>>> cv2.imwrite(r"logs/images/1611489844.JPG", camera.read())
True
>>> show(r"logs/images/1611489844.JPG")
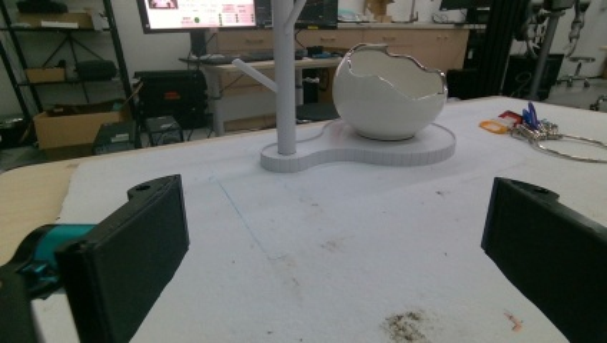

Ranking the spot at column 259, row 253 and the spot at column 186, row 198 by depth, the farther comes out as the spot at column 186, row 198.
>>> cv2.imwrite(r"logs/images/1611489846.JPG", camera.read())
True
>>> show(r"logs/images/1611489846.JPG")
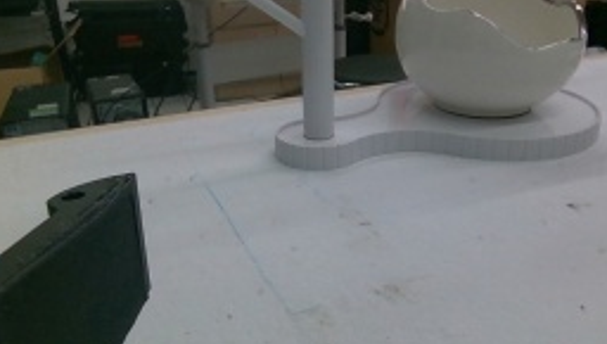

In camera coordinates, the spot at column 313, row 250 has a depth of 246 millimeters.
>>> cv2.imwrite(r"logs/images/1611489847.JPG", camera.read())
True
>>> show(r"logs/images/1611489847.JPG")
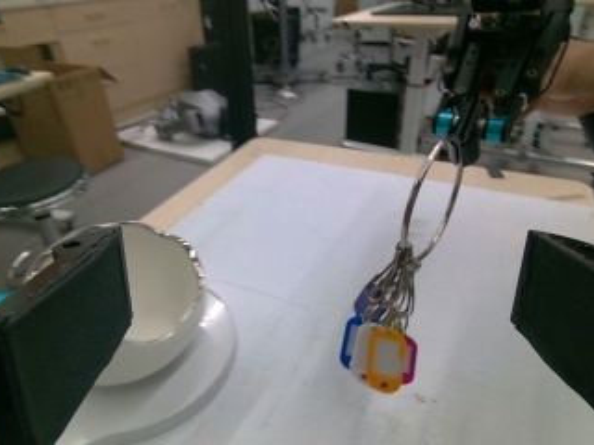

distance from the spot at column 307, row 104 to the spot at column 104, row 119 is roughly 1546 millimeters
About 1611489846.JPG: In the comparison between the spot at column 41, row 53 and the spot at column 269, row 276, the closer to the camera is the spot at column 269, row 276.
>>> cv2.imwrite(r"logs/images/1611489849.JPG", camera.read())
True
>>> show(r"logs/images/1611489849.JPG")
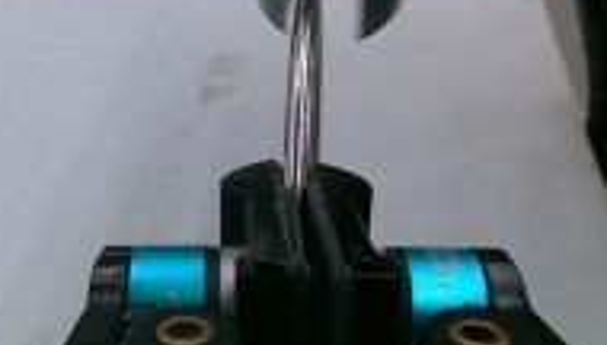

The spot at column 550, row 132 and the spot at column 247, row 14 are 210 millimeters apart.
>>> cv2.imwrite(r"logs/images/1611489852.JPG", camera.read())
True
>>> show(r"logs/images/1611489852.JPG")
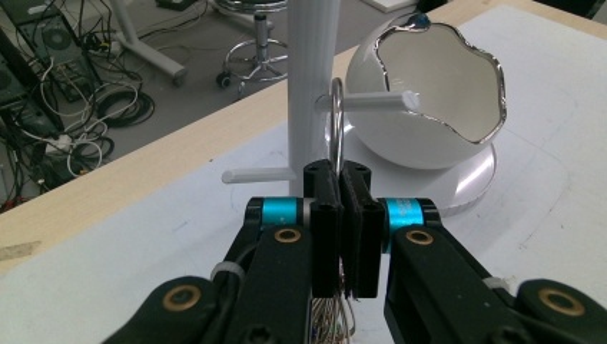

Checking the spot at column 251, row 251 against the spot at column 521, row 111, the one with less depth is the spot at column 251, row 251.
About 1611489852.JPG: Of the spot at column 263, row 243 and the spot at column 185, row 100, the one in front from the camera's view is the spot at column 263, row 243.
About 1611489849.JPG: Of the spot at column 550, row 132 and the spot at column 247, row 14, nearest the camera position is the spot at column 550, row 132.
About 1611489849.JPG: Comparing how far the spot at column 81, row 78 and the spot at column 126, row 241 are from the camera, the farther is the spot at column 81, row 78.
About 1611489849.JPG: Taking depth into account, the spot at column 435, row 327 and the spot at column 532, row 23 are 450 millimeters apart.
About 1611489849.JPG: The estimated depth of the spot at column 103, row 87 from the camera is 417 millimeters.
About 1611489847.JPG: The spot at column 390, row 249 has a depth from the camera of 480 millimeters.
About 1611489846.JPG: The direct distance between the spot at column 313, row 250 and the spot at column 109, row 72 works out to 2601 millimeters.
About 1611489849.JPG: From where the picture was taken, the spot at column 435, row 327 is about 75 millimeters away.
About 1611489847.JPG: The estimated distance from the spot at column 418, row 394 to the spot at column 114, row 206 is 1868 millimeters.
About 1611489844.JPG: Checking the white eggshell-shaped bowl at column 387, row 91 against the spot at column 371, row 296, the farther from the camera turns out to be the white eggshell-shaped bowl at column 387, row 91.
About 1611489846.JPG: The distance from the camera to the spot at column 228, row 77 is 1953 millimeters.
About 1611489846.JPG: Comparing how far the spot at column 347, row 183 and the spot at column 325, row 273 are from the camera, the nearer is the spot at column 325, row 273.
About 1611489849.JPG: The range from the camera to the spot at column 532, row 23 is 488 millimeters.
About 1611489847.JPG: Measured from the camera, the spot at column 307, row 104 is 3158 millimeters away.
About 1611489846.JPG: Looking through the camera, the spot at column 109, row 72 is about 2607 millimeters away.
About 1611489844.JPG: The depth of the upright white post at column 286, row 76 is 310 millimeters.
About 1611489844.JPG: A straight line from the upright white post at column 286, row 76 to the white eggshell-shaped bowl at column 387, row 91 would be 107 millimeters long.
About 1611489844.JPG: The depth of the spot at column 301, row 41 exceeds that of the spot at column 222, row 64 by 726 millimeters.
